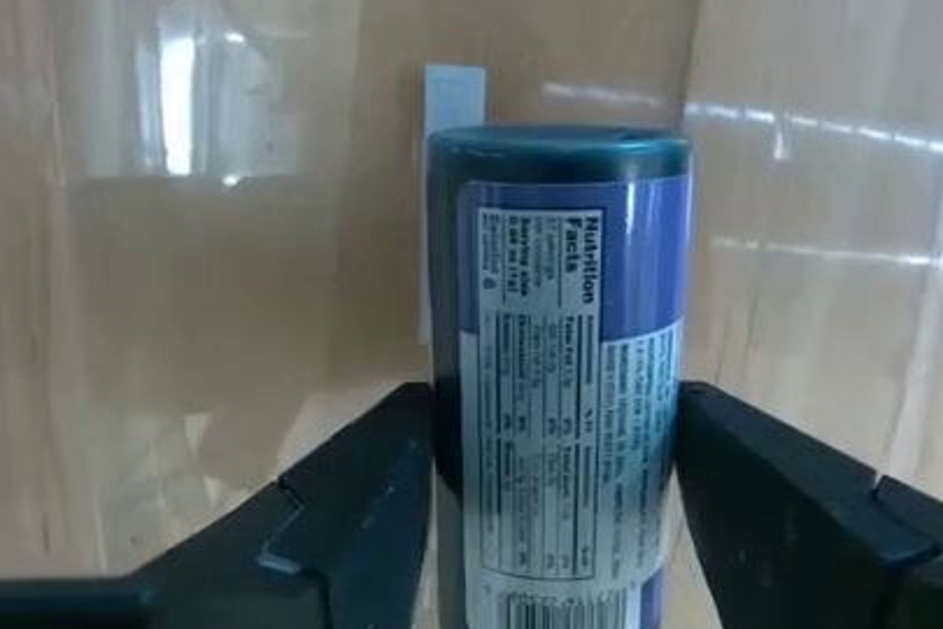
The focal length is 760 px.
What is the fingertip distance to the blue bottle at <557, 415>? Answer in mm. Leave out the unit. 24
